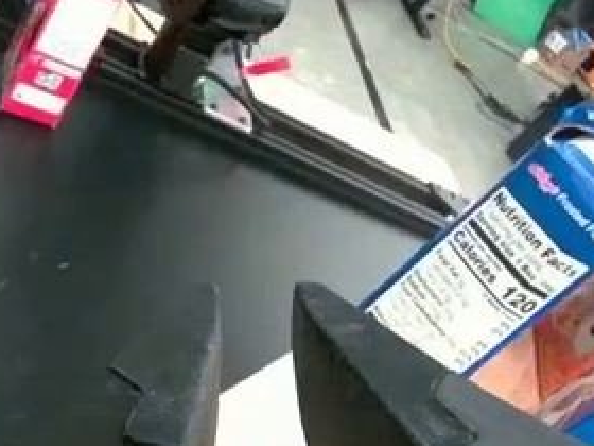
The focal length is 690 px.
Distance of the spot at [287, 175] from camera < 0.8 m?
yes

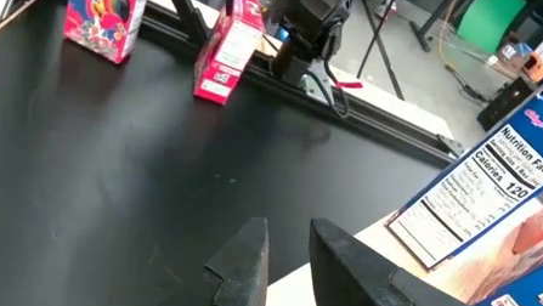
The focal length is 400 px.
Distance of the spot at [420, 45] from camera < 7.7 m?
yes

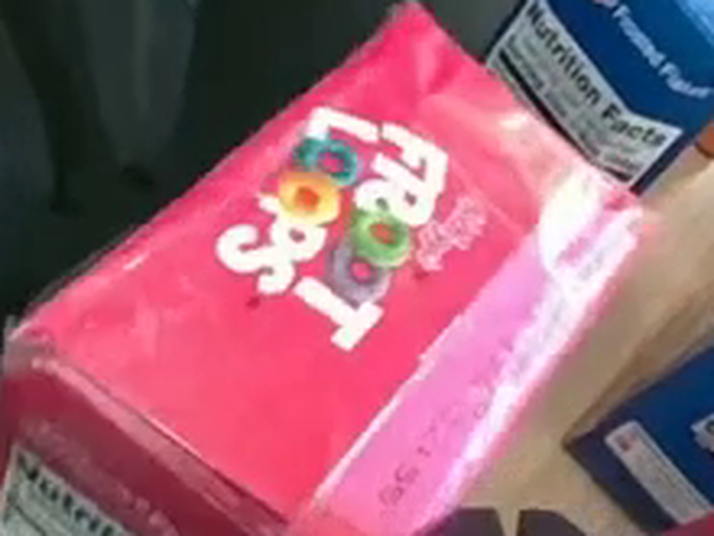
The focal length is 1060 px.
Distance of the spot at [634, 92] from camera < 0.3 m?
yes

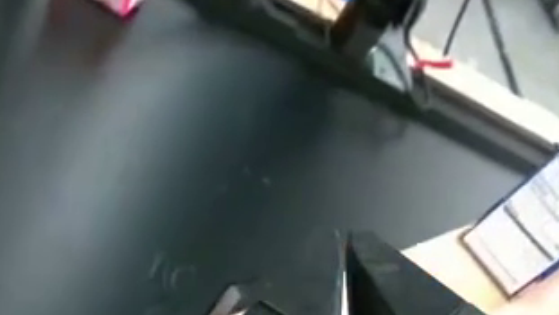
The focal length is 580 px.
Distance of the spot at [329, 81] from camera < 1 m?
yes

